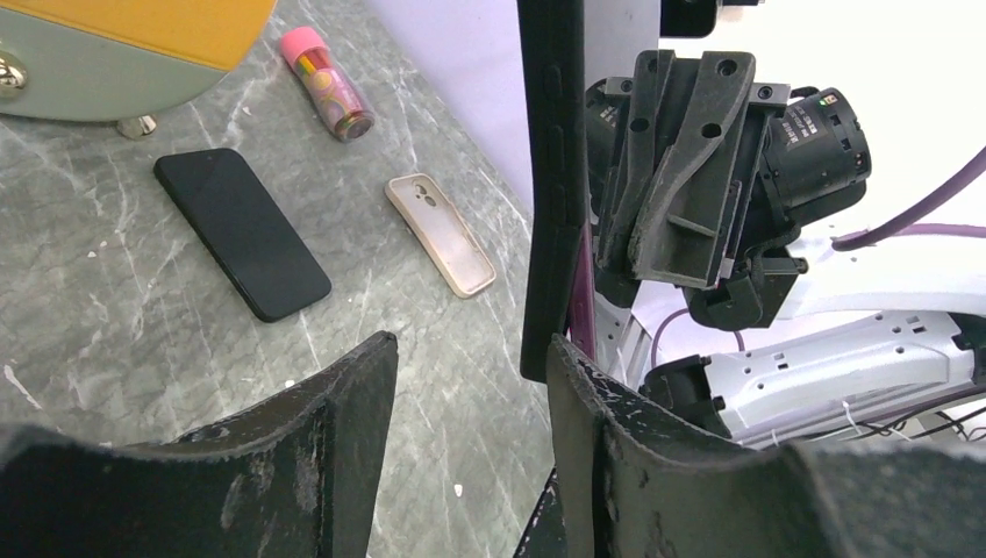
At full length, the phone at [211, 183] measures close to 14.8 centimetres.
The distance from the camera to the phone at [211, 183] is 38.4 centimetres.
